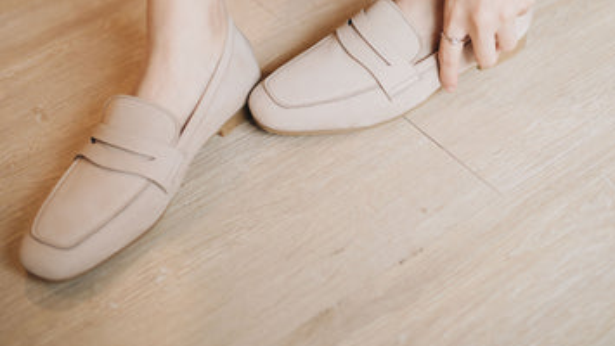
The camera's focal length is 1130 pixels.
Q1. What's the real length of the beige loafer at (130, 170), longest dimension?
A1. 0.235 m

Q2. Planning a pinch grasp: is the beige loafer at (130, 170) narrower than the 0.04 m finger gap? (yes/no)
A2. no

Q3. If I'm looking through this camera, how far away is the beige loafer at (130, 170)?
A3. 0.847 m

